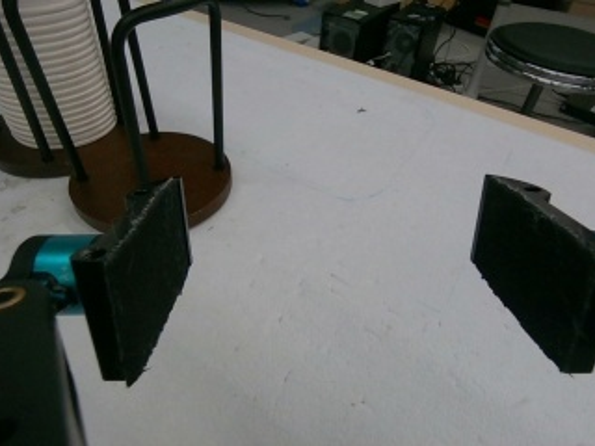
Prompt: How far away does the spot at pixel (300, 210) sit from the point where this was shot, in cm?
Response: around 27.8 centimeters

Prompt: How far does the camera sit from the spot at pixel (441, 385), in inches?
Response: around 7.6 inches

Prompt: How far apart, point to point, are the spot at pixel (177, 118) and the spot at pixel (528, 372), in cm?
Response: around 31.7 centimeters

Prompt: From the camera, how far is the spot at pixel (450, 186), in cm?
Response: around 30.9 centimeters

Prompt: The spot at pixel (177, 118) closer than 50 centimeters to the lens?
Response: yes

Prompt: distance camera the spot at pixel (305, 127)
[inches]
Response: around 14.1 inches

